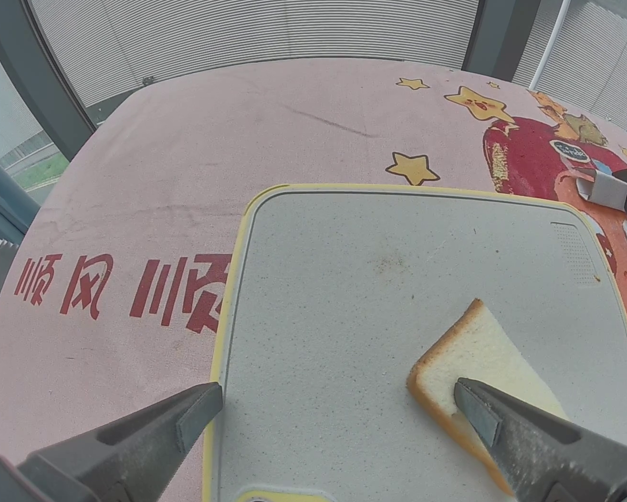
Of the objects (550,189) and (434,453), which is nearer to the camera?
(434,453)

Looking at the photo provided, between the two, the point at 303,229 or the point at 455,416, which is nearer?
the point at 455,416

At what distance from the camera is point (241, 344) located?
0.109m

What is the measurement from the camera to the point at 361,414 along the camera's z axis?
8.9 centimetres

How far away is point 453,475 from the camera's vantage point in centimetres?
7.0

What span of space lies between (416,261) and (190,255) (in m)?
0.129

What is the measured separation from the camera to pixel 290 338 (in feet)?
0.357

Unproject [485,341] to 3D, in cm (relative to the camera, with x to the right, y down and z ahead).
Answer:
(7.3, 3.8, 8.8)

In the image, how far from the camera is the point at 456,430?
0.241 feet

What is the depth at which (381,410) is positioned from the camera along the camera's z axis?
89mm

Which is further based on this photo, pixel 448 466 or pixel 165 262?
pixel 165 262

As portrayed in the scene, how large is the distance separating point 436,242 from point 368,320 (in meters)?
0.060

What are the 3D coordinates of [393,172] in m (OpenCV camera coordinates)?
(0.055, -0.055, 0.165)

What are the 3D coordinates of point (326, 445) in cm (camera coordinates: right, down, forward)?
(0.4, 7.8, 8.3)

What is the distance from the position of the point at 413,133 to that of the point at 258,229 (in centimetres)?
15.2

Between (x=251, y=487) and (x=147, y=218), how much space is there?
175 millimetres

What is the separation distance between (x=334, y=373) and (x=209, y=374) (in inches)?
2.32

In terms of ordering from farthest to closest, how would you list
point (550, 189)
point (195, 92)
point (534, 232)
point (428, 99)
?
point (195, 92)
point (428, 99)
point (550, 189)
point (534, 232)

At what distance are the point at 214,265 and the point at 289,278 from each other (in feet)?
0.151

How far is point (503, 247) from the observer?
12.5 cm

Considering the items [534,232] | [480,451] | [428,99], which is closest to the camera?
[480,451]

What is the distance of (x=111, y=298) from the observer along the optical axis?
13.1cm

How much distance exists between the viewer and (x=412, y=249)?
128 millimetres
